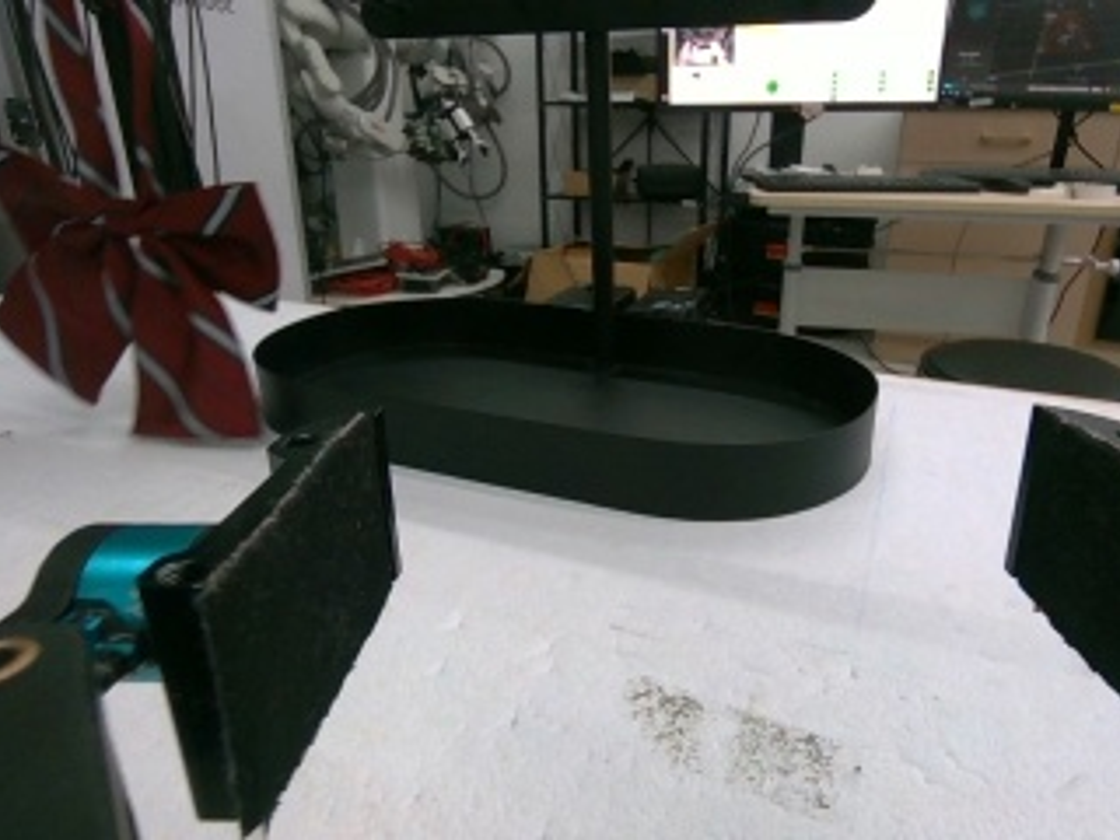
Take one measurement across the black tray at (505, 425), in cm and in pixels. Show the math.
True size ≈ 25.9 cm
Opposite edges: (258, 370), (870, 441)
Apparent size = √((870 - 258)² + (441 - 370)²) = 616 px
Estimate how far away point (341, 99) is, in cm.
240.9
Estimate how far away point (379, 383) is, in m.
0.41
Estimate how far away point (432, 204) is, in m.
3.25
